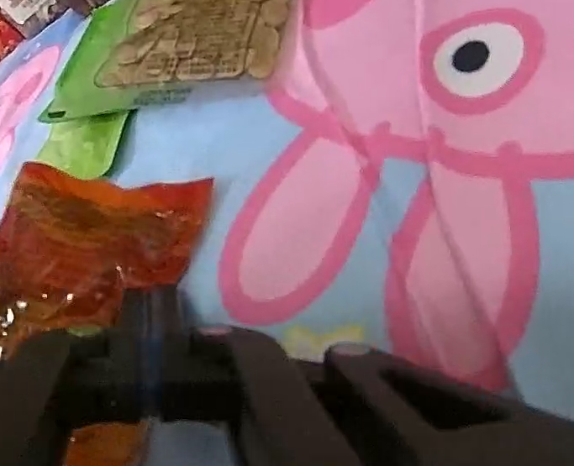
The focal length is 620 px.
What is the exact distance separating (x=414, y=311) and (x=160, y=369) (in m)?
0.052

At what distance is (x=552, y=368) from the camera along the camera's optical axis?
9.8 centimetres

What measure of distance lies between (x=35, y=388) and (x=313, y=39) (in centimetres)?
14.5

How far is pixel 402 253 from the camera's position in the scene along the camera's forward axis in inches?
5.11

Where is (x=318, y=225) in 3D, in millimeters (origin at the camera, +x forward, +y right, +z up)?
(148, 8, 2)

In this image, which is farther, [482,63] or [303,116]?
[303,116]

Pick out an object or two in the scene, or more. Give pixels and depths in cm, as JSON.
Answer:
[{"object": "red snack packet", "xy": [79, 254], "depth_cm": 15.8}]

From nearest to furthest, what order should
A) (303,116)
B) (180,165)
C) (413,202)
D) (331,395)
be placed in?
(331,395)
(413,202)
(303,116)
(180,165)

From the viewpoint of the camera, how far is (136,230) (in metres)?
0.163

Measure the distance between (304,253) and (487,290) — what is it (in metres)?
0.047

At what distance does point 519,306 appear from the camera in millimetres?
108

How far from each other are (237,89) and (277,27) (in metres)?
0.026

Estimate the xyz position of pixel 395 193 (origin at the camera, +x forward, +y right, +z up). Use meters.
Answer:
(0.139, 0.024, 0.008)

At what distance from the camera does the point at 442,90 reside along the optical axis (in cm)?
14.4

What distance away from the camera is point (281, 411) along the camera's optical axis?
76 mm

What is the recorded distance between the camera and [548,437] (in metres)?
0.068

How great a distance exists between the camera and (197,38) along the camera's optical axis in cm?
20.7

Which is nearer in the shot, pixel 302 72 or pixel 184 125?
pixel 302 72
